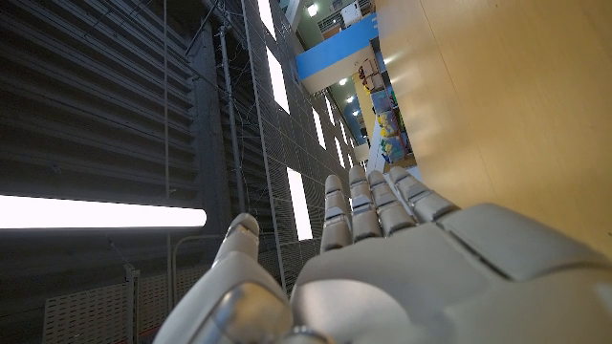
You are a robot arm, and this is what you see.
Estimate how far from the lens the point at (116,79) is. Round it. -> 2.1 m.
Which is further into the scene, the point at (528,161) or the point at (172,38)? -> The point at (172,38).
The point at (530,184) to the point at (179,154), how far? Round it. -> 3.0 m.
Which of the point at (71,242) and the point at (530,184) is at the greater distance from the camera? -> The point at (71,242).
Tell me how much more distant the point at (179,154) is than the point at (170,279). Round it. -> 1.0 m.
